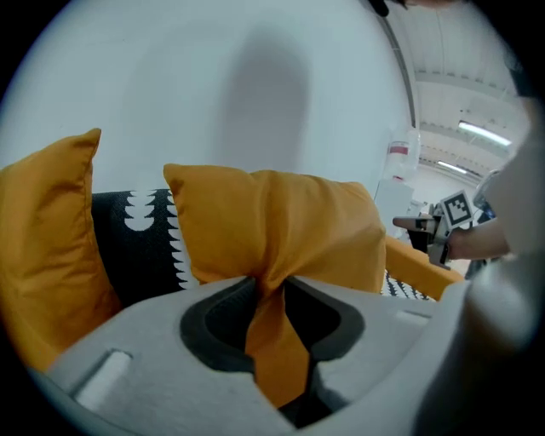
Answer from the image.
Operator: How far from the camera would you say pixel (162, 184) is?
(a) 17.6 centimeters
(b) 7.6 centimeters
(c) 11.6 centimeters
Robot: a
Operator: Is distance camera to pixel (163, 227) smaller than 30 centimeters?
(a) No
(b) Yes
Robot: b
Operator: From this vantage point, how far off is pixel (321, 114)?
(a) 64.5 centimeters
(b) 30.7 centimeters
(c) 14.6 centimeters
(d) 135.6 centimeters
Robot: b
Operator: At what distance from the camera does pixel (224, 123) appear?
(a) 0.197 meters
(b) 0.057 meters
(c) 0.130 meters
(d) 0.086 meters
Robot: a
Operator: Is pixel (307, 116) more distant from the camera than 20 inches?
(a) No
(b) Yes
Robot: a
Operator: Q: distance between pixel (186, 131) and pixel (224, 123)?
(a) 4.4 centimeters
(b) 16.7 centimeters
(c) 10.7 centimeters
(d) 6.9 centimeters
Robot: d
